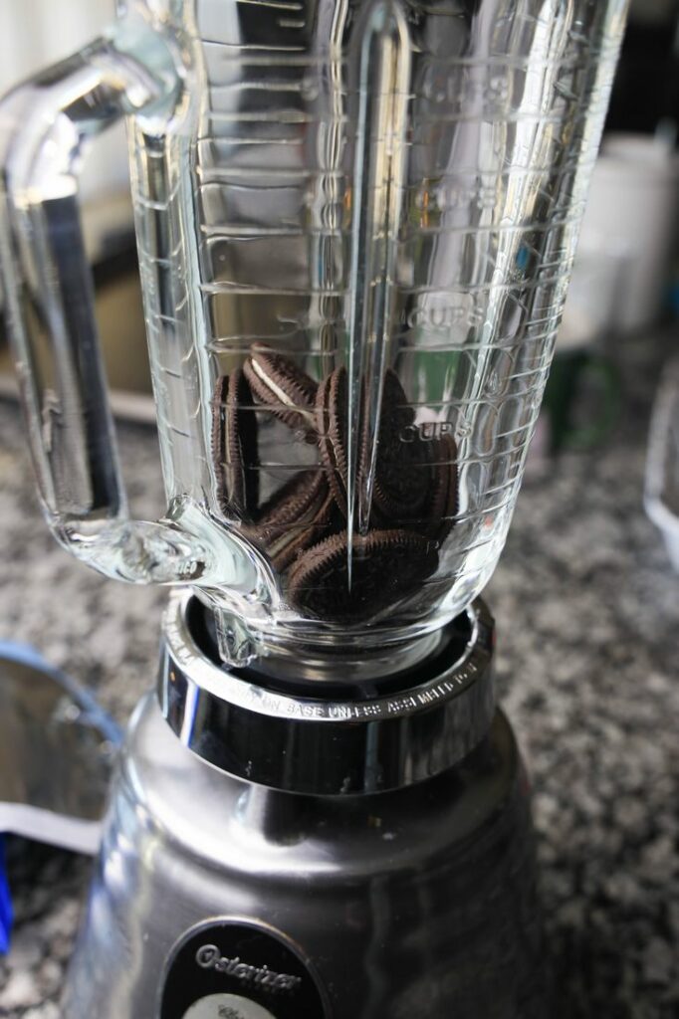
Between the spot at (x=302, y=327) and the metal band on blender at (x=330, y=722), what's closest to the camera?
metal band on blender at (x=330, y=722)
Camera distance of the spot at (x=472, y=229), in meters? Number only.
0.454
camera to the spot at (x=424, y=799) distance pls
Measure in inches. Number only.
17.5
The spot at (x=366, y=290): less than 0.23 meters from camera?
Nope.
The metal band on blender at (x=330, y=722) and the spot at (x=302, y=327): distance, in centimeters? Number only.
17.6
